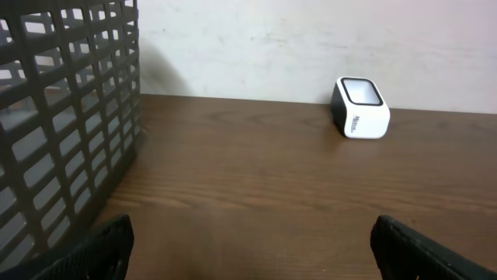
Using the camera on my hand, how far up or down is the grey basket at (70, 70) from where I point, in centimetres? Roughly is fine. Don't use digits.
Up: four centimetres
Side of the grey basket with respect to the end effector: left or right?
Left
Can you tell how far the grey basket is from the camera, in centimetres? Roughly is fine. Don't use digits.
Twenty centimetres
